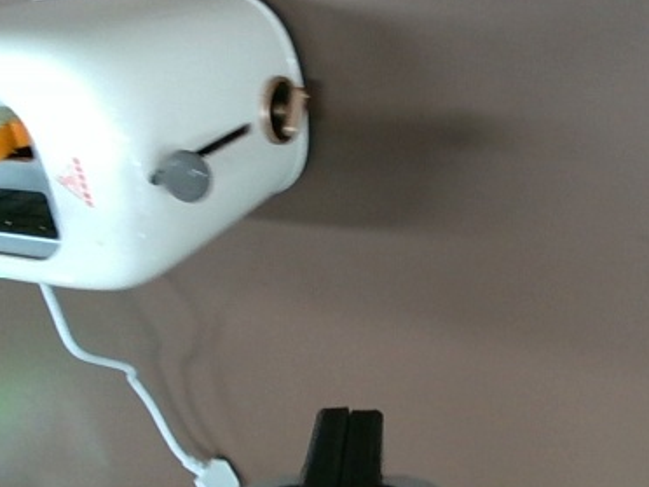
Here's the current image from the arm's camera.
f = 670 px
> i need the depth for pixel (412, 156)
Depth: 0.409 metres.
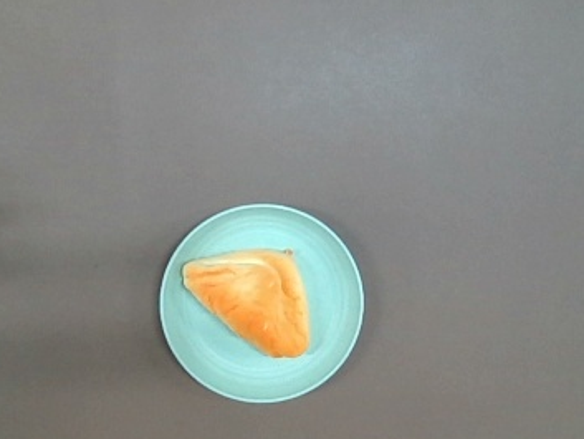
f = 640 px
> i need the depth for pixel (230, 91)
Depth: 0.621 metres.
